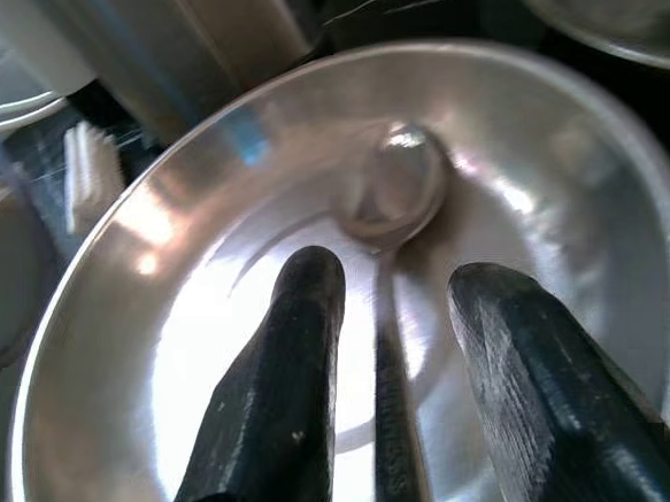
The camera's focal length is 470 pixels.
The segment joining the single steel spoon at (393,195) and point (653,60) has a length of 9 cm.
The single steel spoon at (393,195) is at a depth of 17 cm.
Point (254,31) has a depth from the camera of 22 cm.
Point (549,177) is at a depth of 13 cm.
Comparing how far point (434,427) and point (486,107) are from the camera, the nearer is point (434,427).
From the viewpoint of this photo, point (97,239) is 17 cm away.
